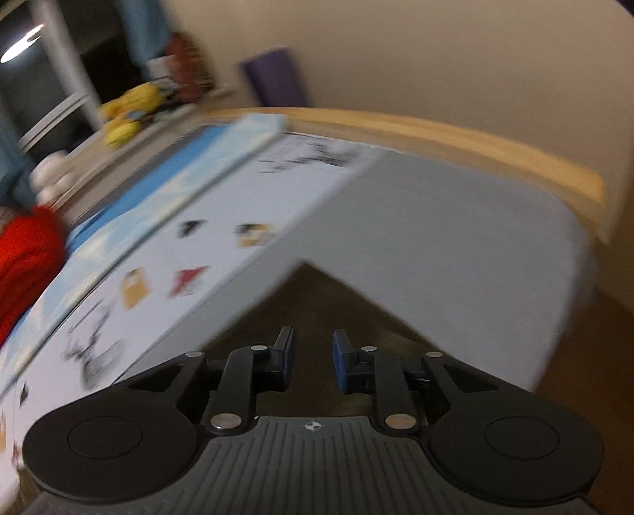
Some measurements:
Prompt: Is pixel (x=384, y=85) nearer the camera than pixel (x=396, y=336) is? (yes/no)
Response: No.

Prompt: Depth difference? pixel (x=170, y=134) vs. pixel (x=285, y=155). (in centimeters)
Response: 53.0 cm.

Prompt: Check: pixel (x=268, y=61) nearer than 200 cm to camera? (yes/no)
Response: Yes.

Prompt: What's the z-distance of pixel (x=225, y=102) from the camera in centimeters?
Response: 125.2 cm.

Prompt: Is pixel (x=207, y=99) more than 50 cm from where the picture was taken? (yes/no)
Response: Yes.

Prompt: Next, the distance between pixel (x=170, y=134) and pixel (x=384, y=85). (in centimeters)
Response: 96.9 cm.

